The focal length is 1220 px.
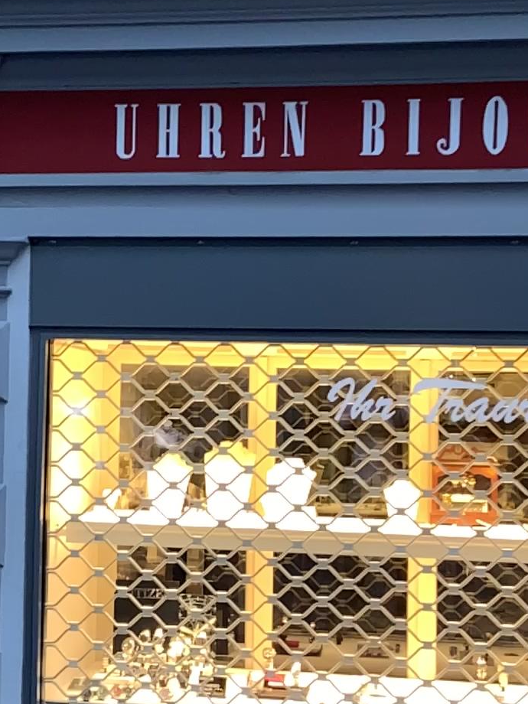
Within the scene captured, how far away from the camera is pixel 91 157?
3.99m

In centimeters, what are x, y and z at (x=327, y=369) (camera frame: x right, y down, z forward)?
(20, 6, 398)

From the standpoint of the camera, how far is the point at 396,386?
3973 millimetres

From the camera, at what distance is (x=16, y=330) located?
13.2 ft

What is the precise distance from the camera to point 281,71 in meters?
3.90

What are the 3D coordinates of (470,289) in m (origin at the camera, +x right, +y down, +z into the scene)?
(0.65, -0.20, 3.90)

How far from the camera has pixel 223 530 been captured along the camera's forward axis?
403cm

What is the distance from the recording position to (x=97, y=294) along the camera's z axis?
403cm

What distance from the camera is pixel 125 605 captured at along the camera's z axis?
4113mm

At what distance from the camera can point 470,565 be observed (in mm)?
3977

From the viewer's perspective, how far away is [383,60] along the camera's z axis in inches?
151
